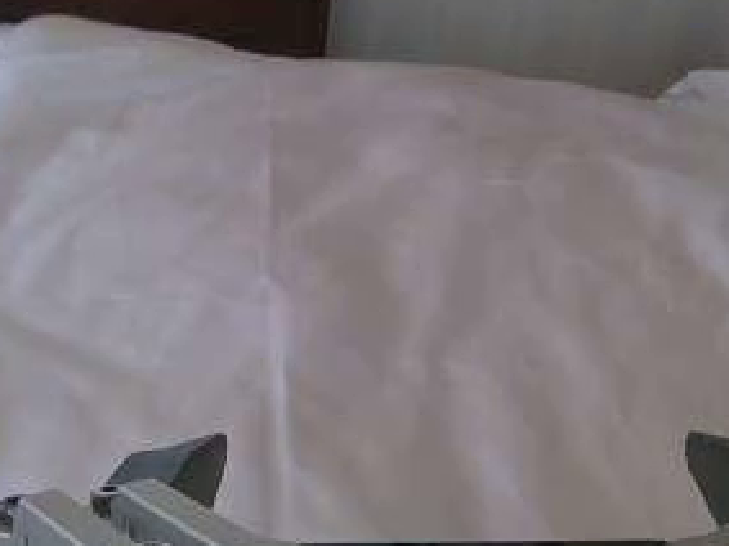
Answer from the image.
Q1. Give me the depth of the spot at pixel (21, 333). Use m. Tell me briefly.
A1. 0.66 m, roughly.

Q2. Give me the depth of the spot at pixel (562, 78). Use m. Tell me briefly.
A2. 3.44 m, roughly.

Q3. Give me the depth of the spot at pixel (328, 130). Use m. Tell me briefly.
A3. 1.07 m, roughly.

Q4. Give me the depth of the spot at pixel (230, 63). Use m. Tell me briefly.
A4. 1.29 m, roughly.

